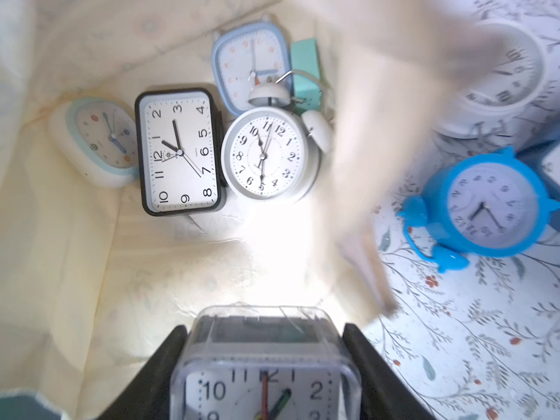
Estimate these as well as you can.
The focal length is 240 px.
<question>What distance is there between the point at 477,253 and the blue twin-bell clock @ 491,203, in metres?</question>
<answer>0.056 metres</answer>
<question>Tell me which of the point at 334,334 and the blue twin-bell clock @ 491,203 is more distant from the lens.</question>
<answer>The blue twin-bell clock @ 491,203</answer>
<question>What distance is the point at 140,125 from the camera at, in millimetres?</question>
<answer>276 millimetres</answer>
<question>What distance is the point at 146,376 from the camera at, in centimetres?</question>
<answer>6.7 centimetres</answer>
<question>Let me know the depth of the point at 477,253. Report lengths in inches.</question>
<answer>10.7 inches</answer>
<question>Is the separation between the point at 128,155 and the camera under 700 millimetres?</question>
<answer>Yes</answer>
